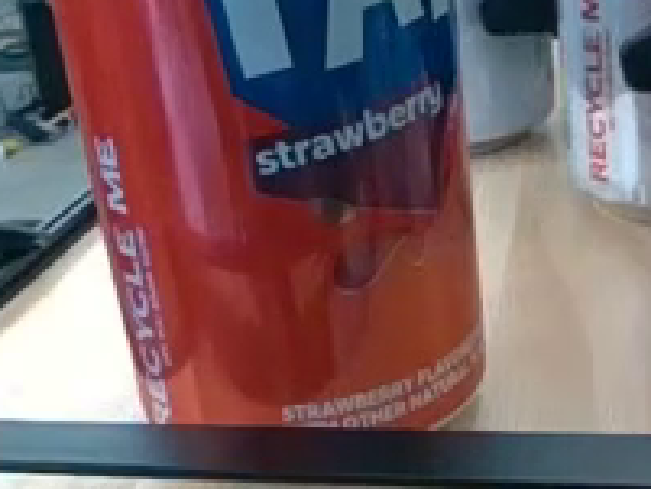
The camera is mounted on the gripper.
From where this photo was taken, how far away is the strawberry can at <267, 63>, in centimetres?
17.6cm.

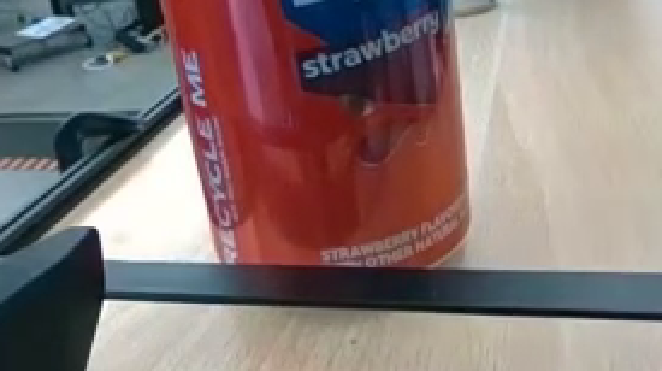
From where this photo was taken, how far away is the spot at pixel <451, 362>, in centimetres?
15.1cm.

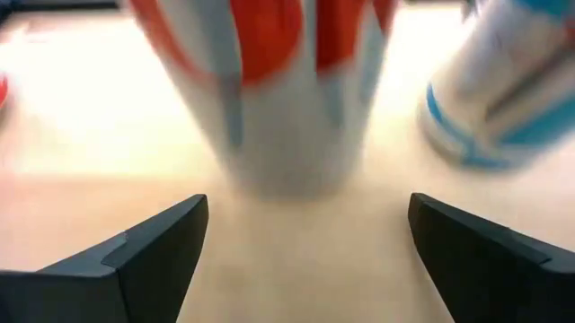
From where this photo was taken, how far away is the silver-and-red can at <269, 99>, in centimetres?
7.5cm.

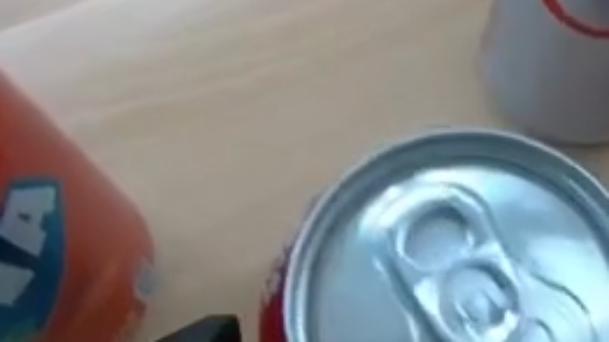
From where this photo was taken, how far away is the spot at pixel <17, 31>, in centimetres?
44.0cm.

